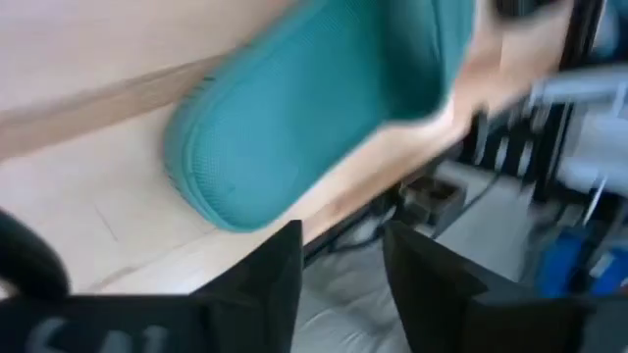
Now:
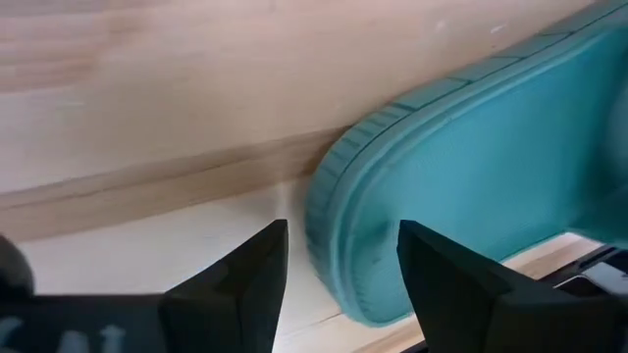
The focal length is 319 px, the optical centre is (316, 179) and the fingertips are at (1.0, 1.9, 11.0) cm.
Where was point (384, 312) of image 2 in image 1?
[254, 220]
